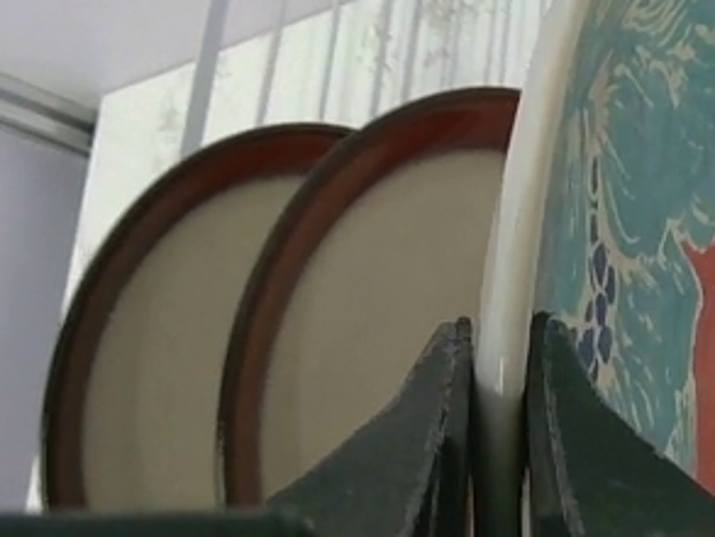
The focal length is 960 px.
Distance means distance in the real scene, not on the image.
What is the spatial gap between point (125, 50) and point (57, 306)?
20.6 cm

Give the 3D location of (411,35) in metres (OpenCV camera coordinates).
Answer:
(0.030, -0.127, 0.519)

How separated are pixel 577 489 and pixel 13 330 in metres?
0.694

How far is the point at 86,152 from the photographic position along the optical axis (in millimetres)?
769

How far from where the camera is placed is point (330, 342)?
0.811ft

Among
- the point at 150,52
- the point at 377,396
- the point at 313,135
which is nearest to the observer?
the point at 377,396

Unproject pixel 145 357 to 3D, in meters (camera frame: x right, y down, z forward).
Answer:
(-0.061, 0.026, 0.296)

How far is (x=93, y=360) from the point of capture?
0.931 feet

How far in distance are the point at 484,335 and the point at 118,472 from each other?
19.4 centimetres

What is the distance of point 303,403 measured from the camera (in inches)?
9.43

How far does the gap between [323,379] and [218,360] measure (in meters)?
0.078

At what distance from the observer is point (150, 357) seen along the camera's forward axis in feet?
0.977

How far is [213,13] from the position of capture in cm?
44.2

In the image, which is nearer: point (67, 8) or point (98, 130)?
point (67, 8)

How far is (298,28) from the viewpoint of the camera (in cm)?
59.0

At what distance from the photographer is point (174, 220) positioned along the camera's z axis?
0.302 meters

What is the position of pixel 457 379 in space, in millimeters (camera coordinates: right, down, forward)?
(12, 13, 114)

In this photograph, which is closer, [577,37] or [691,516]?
[691,516]

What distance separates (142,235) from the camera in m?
0.292

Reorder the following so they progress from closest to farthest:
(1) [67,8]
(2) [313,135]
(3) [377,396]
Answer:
(3) [377,396]
(2) [313,135]
(1) [67,8]

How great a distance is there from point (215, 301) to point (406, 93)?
0.752 feet

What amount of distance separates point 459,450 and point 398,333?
167 millimetres

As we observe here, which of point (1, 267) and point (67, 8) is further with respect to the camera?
point (1, 267)
